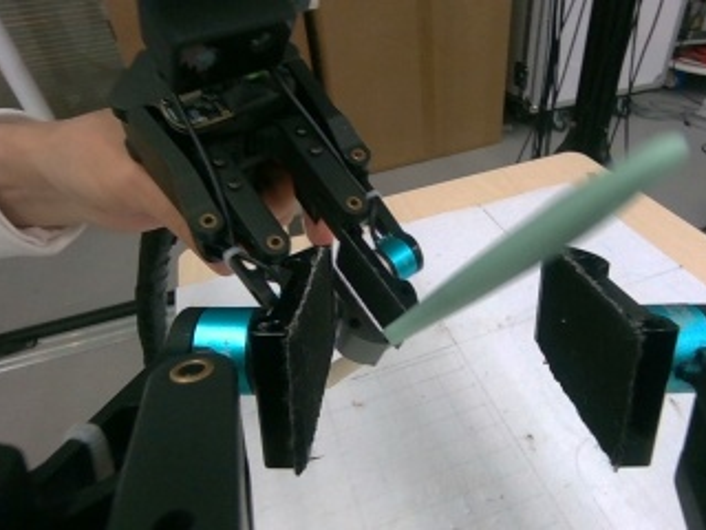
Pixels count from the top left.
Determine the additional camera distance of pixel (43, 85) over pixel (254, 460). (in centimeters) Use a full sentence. From the viewpoint, pixel (43, 85) is farther than pixel (254, 460) by approximately 195.0 centimetres.
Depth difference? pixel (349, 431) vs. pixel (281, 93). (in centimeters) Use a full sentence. Seen from the camera, pixel (349, 431) lies further off than pixel (281, 93) by about 19.5 centimetres.
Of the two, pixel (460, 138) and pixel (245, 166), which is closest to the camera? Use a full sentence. Between pixel (460, 138) and pixel (245, 166), the one more in the foreground is pixel (245, 166).
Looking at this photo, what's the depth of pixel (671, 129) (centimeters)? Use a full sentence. Measured from the camera, pixel (671, 129) is 199.6 centimetres away.
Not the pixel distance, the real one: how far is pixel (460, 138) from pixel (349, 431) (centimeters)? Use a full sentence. The Euclidean distance from pixel (460, 138) to pixel (349, 431) measures 182.6 centimetres.
